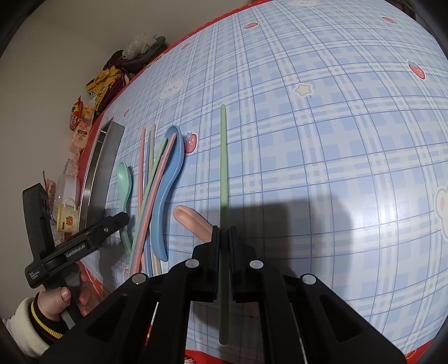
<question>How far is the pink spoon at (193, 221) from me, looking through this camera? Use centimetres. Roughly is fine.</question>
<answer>14</answer>
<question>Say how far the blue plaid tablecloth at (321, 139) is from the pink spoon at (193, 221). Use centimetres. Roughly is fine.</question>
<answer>12</answer>
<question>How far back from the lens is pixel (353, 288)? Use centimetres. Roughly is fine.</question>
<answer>7</answer>
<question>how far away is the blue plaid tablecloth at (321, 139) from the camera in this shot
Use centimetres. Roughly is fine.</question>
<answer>11</answer>
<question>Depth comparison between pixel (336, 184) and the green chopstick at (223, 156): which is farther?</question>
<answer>green chopstick at (223, 156)</answer>
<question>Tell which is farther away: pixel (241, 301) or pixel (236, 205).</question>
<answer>pixel (236, 205)</answer>
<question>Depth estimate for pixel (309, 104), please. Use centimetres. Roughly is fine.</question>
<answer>12</answer>
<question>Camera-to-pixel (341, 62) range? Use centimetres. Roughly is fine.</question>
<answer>11</answer>
